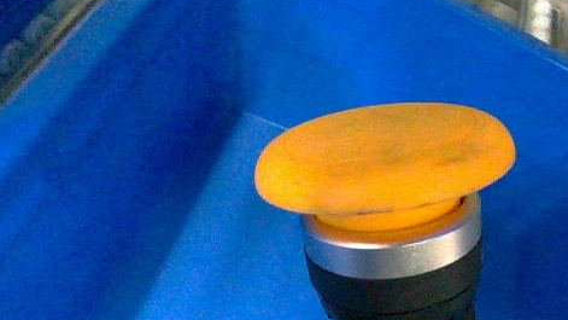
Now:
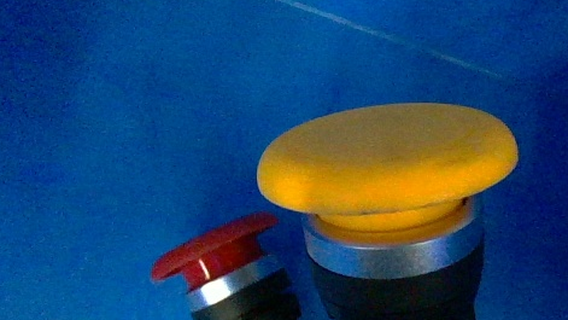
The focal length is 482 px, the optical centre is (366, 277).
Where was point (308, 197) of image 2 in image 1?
moved
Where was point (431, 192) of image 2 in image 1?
moved
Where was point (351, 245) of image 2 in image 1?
moved
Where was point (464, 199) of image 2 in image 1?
on the gripper
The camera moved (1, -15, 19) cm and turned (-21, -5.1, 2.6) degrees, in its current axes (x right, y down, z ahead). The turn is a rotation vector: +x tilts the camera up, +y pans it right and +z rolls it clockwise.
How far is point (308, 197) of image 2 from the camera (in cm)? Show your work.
In image 1: it moved, so can't triangulate
Depth ≈ 7.0 cm
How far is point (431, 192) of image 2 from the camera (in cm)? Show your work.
In image 1: it moved, so can't triangulate
Depth ≈ 6.6 cm
